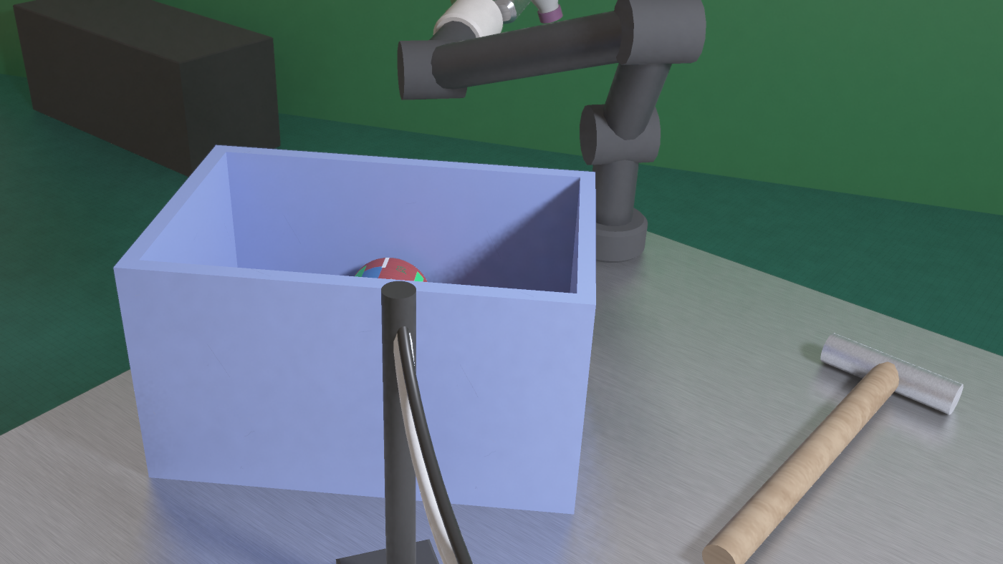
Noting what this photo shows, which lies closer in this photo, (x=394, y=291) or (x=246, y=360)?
(x=394, y=291)

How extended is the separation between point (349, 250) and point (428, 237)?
67 millimetres

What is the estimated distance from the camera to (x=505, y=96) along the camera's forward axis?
3.515m

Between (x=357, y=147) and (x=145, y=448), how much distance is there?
288.7 cm

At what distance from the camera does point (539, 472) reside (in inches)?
27.19

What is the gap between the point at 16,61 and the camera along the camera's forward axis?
3964mm

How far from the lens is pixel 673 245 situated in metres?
1.061

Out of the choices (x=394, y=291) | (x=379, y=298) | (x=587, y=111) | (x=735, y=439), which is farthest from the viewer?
(x=587, y=111)

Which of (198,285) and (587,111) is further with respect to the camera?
(587,111)

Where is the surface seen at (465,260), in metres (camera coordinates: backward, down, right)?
(-0.829, -0.018, -0.029)

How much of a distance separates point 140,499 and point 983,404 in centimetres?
66.1

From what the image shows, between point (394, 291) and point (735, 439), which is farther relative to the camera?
point (735, 439)

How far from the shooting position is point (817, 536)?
2.290 ft

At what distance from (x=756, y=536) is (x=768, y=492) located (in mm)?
41

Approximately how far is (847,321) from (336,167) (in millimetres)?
488

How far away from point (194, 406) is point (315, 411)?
83mm

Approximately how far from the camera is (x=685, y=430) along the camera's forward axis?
79.3 cm

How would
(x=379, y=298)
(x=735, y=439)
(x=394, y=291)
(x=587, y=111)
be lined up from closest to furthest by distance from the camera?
1. (x=394, y=291)
2. (x=379, y=298)
3. (x=735, y=439)
4. (x=587, y=111)

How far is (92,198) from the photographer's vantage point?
10.163ft

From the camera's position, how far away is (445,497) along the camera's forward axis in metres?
0.473

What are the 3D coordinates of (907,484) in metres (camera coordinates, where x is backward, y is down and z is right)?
(-0.749, 0.148, 0.298)

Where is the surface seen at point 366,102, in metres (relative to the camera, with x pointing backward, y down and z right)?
(-3.662, -0.643, -0.484)

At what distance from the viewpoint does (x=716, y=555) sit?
0.655m
